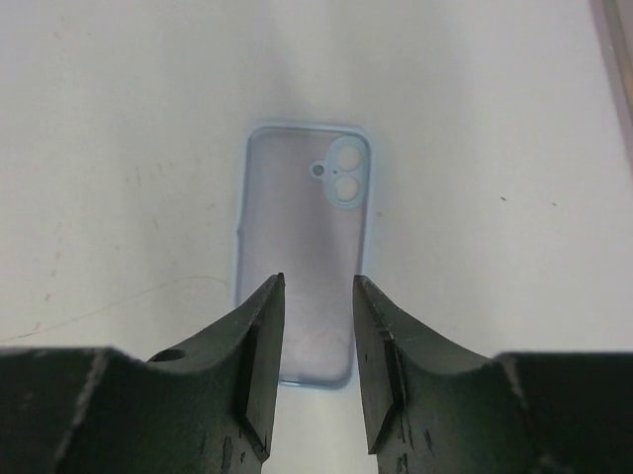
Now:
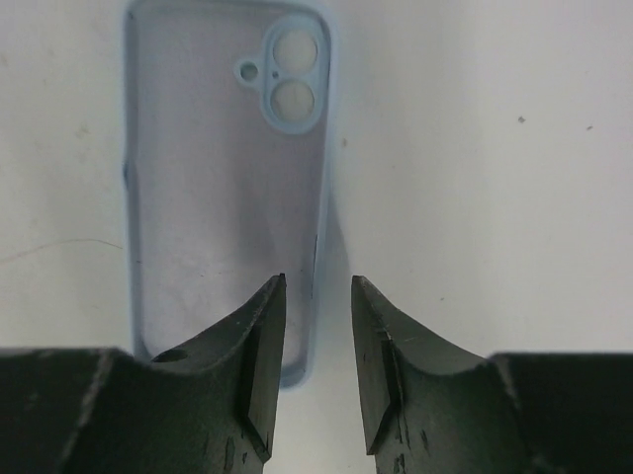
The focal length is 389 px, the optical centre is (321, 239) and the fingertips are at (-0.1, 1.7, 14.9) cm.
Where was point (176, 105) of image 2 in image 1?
[272, 190]
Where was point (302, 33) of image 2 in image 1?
[352, 146]
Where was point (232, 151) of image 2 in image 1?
[306, 219]
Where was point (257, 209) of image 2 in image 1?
[320, 258]
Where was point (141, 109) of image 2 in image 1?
[250, 193]
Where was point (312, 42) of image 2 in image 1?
[358, 152]
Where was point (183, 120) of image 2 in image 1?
[275, 200]
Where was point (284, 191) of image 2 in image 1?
[339, 245]
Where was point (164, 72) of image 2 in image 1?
[266, 171]
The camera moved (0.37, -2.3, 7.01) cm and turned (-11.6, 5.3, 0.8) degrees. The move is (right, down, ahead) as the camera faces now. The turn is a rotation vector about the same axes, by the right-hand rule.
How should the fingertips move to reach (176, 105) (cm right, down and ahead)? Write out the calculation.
Match in image 1: (272, 190)
Lens distortion: small
Corrected for the turn = (272, 190) rotated by (11.6, -5.3, -0.8) degrees = (230, 106)
Parallax in x = 230 − 176 = 54 px
Pixels from centre = 230 − 321 = -91 px
Depth = (focal length × move right − pixels from centre × move ahead) / parallax = (389 × 0.37 − (-91) × 7.01) / 54 = (143.93 − (-637.91)) / 54 = 781.84 / 54 = 14.5 cm
Right of the camera = (x − centre x) × depth / focal length = (176 − 321) × 14.5 / 389 = -5.4 cm
Down from the camera = (y − centre y) × depth / focal length = (105 − 239) × 14.5 / 389 = -5.0 cm
Offset = (right, down, depth) − fingertips = (-5.4, -5.0, 14.5) − (-0.1, 1.7, 14.9) = (-5.3, -6.7, -0.4) cm
Between the fingers? no
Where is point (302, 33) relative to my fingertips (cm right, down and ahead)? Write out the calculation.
Match in image 1: (352, 146)
Lens distortion: small, but the parallax is too slight for a reliable depth
Estimated depth ≈ 14.0 cm
Right of the camera = (x − centre x) × depth / focal length = (302 − 321) × 14.0 / 389 = -0.7 cm
Down from the camera = (y − centre y) × depth / focal length = (33 − 239) × 14.0 / 389 = -7.4 cm
Offset = (right, down, depth) − fingertips = (-0.7, -7.4, 14.0) − (-0.1, 1.7, 14.9) = (-0.6, -9.1, -0.9) cm
Between the fingers? no
